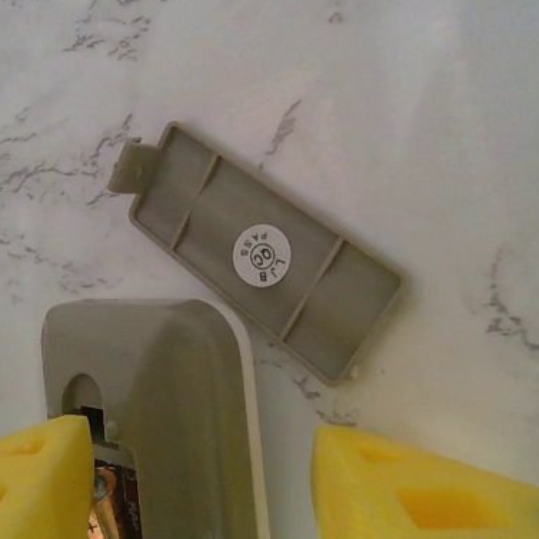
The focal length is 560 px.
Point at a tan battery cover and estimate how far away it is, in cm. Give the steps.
Location: (266, 253)
Opposite edges: (134, 140), (374, 336)
Span in the image = √((374 - 134)² + (336 - 140)²) = 310 px
Actual span ≈ 5.8 cm
Distance from the camera = focal length × actual span / span in the image = 560 × 5.8 / 310 = 10.5 cm
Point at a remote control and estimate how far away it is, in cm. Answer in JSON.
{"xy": [175, 418], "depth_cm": 9.2}
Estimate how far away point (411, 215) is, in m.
0.089
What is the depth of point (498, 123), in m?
0.081
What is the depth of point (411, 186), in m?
0.089
